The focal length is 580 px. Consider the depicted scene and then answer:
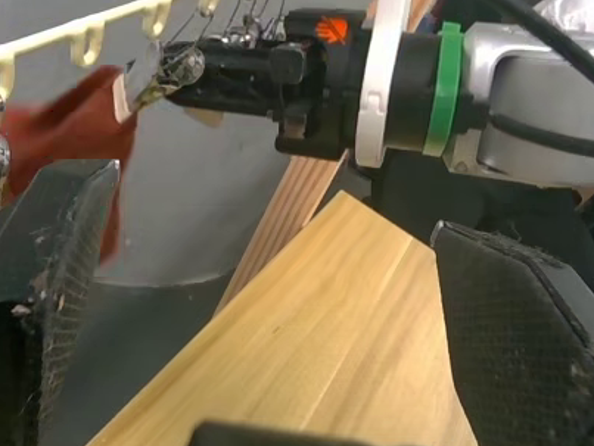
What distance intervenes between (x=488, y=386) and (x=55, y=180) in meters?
0.071

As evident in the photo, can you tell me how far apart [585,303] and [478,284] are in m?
0.020

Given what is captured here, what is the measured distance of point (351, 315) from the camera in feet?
1.750

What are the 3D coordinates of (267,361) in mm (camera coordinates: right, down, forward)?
(-25, 111, 472)

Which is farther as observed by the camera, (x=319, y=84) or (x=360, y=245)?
(x=360, y=245)

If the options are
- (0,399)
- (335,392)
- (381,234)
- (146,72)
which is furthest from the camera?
(381,234)

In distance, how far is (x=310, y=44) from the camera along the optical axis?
233 mm

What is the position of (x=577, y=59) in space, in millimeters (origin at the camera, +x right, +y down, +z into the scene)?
(91, -54, 196)

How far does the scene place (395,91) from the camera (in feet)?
0.780

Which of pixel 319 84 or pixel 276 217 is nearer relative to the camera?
pixel 319 84

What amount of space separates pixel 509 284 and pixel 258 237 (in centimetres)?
54.9

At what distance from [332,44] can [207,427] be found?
0.199 meters

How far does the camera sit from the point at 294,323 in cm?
51.1

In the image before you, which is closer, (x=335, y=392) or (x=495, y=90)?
(x=495, y=90)

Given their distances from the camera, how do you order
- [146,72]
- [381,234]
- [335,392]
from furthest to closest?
[381,234] > [335,392] > [146,72]

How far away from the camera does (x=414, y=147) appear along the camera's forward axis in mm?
255

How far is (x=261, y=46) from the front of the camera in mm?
235

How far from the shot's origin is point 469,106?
0.783 feet

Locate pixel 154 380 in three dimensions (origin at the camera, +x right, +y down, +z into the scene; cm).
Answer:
(-10.9, 11.9, 43.6)

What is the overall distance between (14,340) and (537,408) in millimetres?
65

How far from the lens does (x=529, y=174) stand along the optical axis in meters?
0.253

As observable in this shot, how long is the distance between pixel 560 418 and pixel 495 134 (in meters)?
0.187

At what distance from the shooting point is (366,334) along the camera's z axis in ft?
1.708
